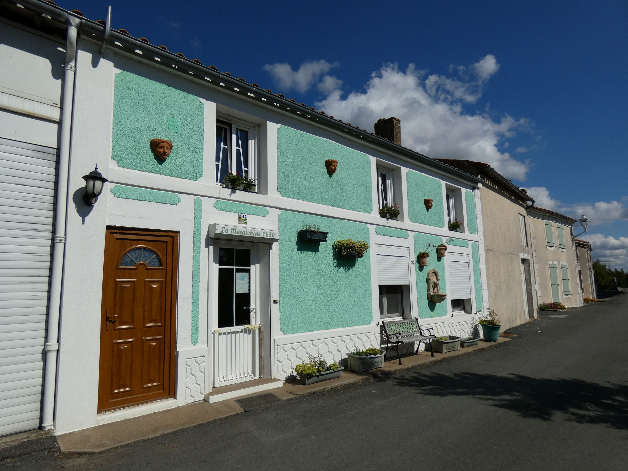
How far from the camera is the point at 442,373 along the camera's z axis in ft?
24.4

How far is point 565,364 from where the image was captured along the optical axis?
8055mm

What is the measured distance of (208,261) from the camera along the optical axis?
19.1ft

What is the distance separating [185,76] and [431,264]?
7.81m

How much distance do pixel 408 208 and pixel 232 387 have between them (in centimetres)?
650

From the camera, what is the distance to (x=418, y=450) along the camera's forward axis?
400 centimetres

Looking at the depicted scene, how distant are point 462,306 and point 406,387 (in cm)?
621

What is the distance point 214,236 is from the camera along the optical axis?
5844mm

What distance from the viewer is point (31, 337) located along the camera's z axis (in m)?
4.34

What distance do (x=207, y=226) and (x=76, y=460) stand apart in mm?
3352

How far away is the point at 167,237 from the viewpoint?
5.47 metres

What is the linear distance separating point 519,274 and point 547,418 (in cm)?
1172

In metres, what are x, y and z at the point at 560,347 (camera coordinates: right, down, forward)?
(6.94, 3.15, 10.11)

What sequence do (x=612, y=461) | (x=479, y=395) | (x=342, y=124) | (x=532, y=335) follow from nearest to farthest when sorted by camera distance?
(x=612, y=461) → (x=479, y=395) → (x=342, y=124) → (x=532, y=335)

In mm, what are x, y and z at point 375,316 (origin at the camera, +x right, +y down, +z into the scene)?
(1437, 1897, 8391)

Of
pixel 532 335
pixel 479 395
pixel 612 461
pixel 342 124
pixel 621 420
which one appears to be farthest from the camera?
pixel 532 335

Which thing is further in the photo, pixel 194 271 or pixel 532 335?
pixel 532 335

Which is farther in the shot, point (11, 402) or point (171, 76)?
point (171, 76)

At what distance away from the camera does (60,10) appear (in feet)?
15.1

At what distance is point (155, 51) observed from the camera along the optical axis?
546 cm

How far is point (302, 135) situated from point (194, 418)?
5525 mm

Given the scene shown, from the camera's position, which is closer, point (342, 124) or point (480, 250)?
point (342, 124)

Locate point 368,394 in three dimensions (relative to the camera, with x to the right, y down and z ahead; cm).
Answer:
(91, 267, 601)
